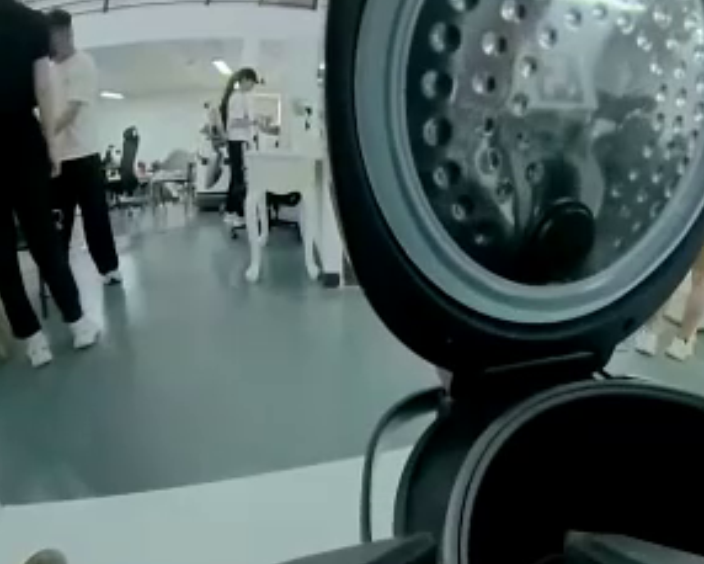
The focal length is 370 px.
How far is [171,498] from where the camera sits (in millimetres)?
350

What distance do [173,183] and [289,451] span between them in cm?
452.0

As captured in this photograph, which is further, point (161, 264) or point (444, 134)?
point (161, 264)

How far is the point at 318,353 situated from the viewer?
5.727 ft

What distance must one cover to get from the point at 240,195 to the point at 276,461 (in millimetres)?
3327

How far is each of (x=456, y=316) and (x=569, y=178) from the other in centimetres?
9.0

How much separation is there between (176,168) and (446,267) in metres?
5.68

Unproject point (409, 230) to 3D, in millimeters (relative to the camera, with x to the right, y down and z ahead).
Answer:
(22, -21, 150)

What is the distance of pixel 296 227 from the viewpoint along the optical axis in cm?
368.3

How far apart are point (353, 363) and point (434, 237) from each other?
156.2 cm

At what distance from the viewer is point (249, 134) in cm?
389.1

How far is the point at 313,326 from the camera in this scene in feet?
6.51

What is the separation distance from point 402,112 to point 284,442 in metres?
1.30

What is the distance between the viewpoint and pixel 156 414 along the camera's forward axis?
1386mm

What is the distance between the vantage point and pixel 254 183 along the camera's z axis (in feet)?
7.97

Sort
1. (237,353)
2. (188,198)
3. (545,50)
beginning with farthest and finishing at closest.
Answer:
1. (188,198)
2. (237,353)
3. (545,50)

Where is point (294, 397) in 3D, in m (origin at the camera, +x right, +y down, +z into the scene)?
(-0.241, 0.442, 1.466)

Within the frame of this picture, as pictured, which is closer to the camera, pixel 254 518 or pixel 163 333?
pixel 254 518

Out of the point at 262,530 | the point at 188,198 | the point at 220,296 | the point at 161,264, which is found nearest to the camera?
the point at 262,530

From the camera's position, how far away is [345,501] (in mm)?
337

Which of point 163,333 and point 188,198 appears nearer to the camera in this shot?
point 163,333

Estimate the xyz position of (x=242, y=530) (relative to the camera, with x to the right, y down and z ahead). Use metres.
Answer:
(-0.117, 0.221, 0.313)

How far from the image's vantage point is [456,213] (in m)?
0.16
